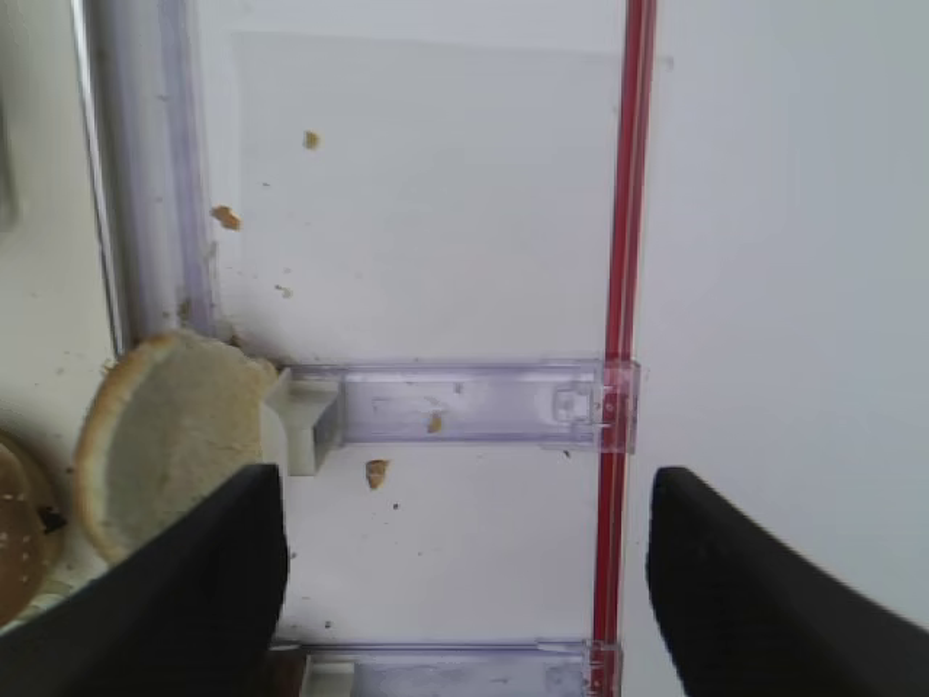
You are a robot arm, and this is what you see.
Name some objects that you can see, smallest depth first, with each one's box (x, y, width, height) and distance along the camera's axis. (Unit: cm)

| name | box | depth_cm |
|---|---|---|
| white bread slice | [75, 331, 201, 232] | 23.5 |
| brown round bread | [0, 433, 64, 193] | 26.0 |
| brown crumb | [210, 205, 31, 26] | 26.8 |
| brown crumb | [177, 298, 15, 29] | 27.7 |
| brown crumb | [366, 459, 24, 32] | 29.4 |

